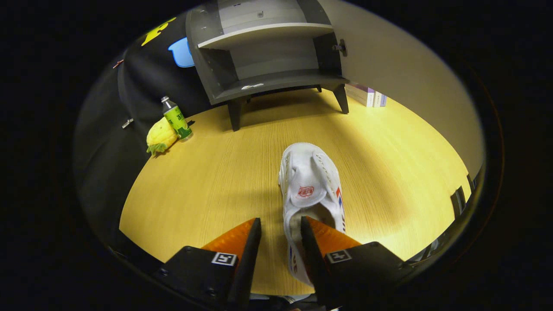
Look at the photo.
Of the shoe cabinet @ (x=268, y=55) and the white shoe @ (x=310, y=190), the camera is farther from the shoe cabinet.
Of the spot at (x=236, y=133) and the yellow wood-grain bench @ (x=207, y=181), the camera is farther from the spot at (x=236, y=133).
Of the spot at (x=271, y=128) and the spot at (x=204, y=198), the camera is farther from the spot at (x=271, y=128).
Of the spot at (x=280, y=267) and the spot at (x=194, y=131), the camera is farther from the spot at (x=194, y=131).
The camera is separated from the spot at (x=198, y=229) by 18.8 cm.
